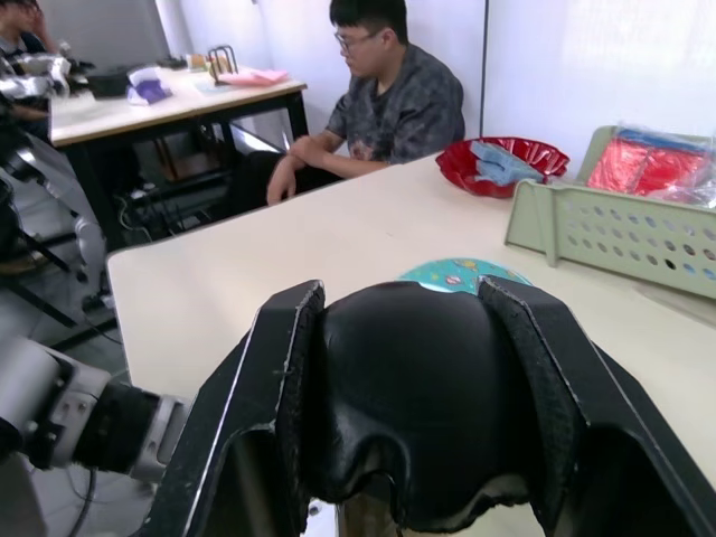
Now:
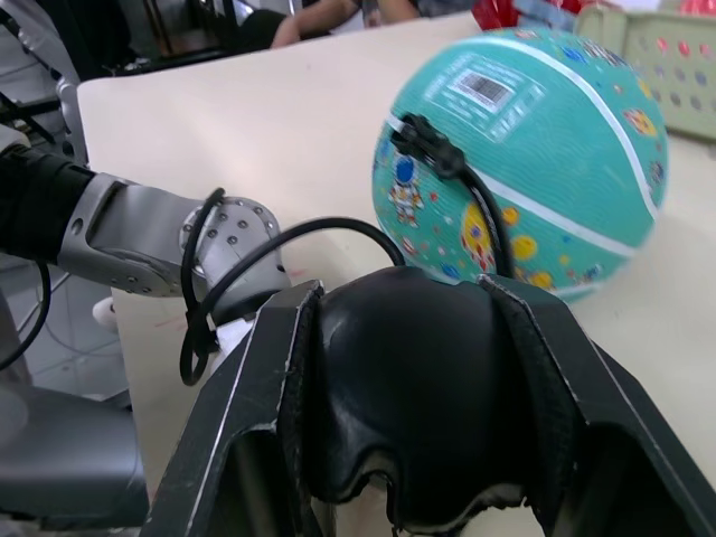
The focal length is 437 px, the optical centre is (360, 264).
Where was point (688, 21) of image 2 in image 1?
[599, 194]
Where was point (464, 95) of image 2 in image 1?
hidden
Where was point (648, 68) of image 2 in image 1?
[576, 224]
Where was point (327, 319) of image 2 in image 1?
on the gripper
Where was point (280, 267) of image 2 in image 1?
hidden
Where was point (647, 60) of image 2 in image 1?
[574, 218]
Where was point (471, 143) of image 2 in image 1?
hidden
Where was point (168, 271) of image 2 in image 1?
hidden
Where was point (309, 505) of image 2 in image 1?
on the gripper
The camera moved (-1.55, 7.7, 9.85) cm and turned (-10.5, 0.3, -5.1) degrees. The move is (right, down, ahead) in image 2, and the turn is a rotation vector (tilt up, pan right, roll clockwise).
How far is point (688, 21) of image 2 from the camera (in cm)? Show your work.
In image 1: (599, 194)
Lens distortion: small
Without the rotation = (599, 194) rotated by (10.5, -0.3, 5.1) degrees = (615, 132)
Disparity in y = 132 - 21 = 111 px
Pixels from centre = 132 - 264 = -132 px
Depth = (focal length * move down - pixels from centre * move ahead) / disparity = (437 * 7.7 - (-132) * 9.85) / 111 = (3364.9 - (-1300.2)) / 111 = 4665.1 / 111 = 42.0 cm
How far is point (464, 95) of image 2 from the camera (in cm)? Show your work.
In image 1: hidden, so can't triangulate
Estimated depth: about 23.3 cm
